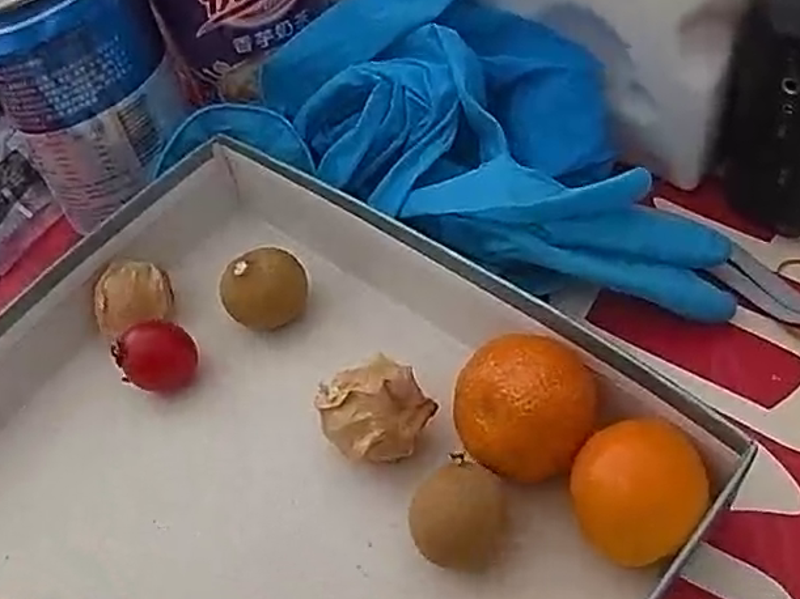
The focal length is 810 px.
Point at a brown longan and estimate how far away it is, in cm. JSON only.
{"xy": [457, 513], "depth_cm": 18.8}
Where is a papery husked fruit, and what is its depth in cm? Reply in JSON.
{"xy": [375, 407], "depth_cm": 20.3}
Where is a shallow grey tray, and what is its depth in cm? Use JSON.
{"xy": [701, 531], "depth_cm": 17.3}
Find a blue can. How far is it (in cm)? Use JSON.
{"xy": [70, 75], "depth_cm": 22.6}
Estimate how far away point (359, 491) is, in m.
0.219
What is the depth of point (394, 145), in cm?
25.6
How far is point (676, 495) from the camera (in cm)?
17.7
